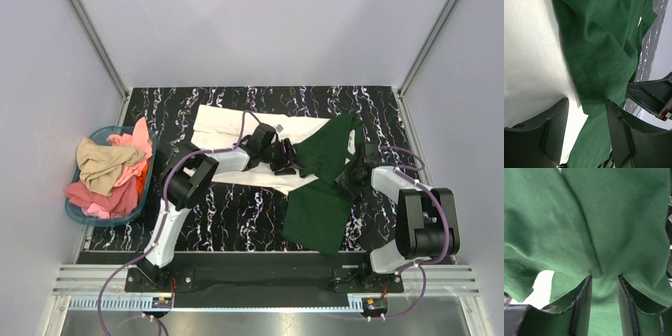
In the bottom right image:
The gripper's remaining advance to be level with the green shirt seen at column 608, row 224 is 0.021 meters.
